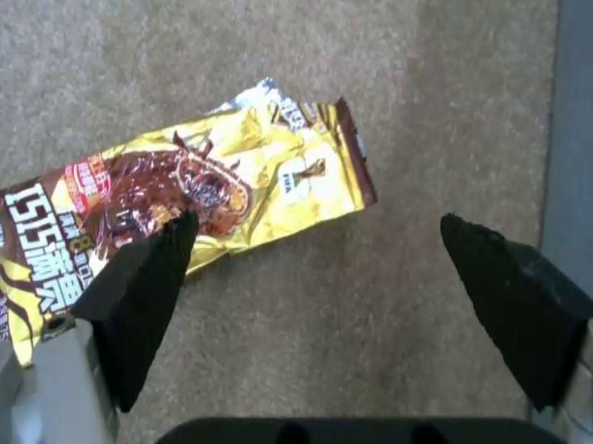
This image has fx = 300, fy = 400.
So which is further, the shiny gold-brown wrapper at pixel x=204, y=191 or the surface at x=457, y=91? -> the surface at x=457, y=91
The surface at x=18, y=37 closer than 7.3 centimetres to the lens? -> no
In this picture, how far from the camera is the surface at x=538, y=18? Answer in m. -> 0.259 metres
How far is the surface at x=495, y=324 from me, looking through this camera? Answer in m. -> 0.093 metres
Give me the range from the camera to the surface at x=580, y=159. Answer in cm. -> 20.1 centimetres
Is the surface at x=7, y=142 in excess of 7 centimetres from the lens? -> yes
